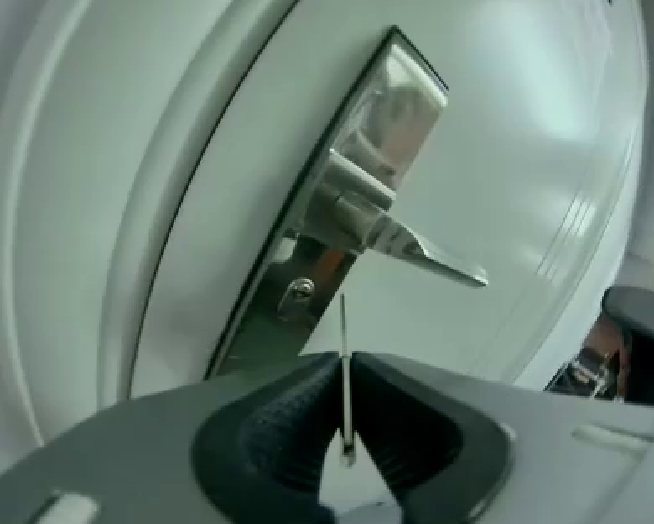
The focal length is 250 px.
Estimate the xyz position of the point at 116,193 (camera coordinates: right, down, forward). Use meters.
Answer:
(-0.116, -0.034, 0.115)

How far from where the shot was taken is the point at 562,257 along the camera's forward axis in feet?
1.46

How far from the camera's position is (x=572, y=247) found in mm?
455

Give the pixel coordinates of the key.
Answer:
(344, 346)

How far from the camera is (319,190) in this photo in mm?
156

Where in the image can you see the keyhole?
[301,291]

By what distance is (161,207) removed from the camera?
13.4 centimetres

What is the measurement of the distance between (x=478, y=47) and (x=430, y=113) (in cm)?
9.0

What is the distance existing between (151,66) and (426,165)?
198 millimetres

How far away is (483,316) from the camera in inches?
14.43

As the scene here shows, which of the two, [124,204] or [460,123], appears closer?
[124,204]

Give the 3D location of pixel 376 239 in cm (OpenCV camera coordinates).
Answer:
(2.7, -1.2, 13.7)

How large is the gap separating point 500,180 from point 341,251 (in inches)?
8.11

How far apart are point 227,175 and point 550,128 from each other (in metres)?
0.39

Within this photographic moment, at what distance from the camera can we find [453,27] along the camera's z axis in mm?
135

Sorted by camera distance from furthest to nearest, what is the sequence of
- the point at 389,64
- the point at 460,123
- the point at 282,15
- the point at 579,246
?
the point at 579,246
the point at 460,123
the point at 389,64
the point at 282,15

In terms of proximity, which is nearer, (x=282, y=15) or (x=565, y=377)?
(x=282, y=15)

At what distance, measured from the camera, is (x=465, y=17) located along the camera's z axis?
0.13 meters

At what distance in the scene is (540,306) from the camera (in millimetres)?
508
